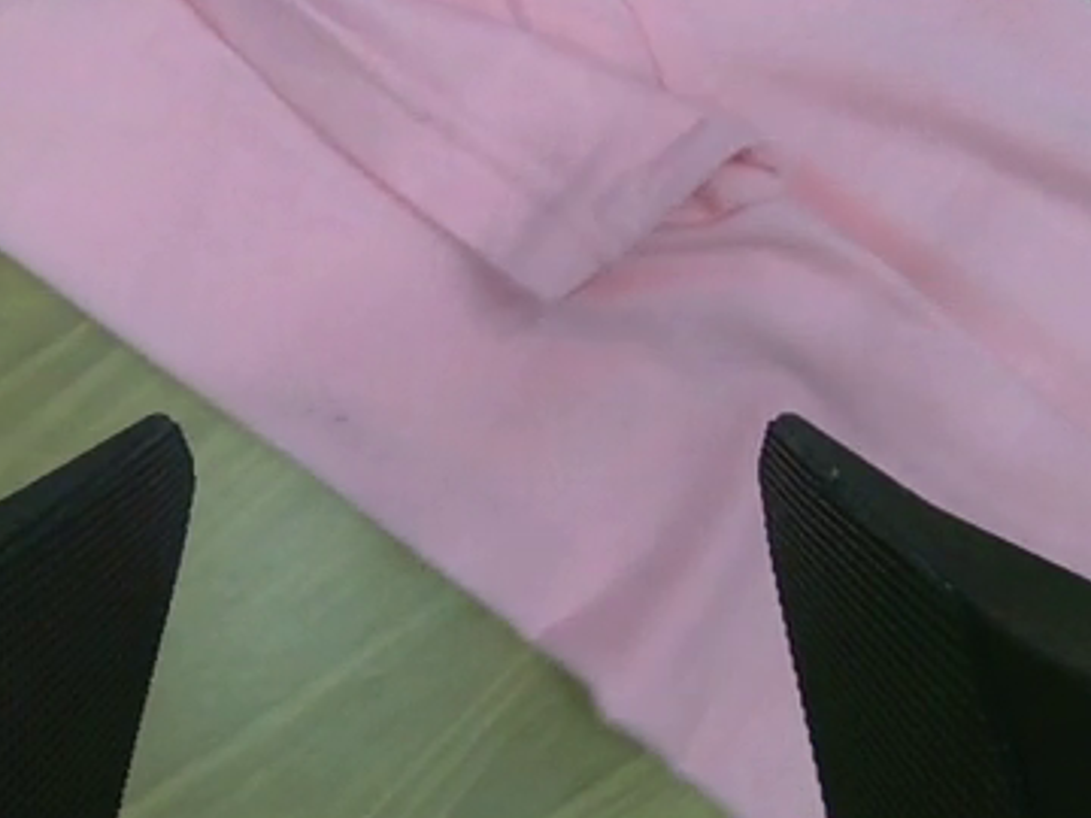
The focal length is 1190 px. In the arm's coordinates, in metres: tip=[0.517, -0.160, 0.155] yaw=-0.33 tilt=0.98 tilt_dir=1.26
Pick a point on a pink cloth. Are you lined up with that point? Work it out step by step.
Pink cloth: pixel (404, 7)
Going straight down, the gripper lands at: (511, 419)
Offset right in the image ≈ -0.025 m
Offset up in the image ≈ 0.099 m
Image right, in the arm's axes = (cos(yaw), sin(yaw)) = (cos(-0.33), sin(-0.33)) = (0.946, -0.324)
Image up, in the arm's axes = (-sin(yaw), cos(yaw)) = (0.324, 0.946)
Move = offset right × image right + offset up × image up = -0.025 × (0.946, -0.324) + 0.099 × (0.324, 0.946) = (0.008, 0.102) m
Target = tip + move = (0.517, -0.160) + (0.008, 0.102) = (0.525, -0.058) m
Length of the move = √(0.008² + 0.102²) = 0.102 m
Lined up (within 0.02 m)? 0.102 ≥ 0.02, so no
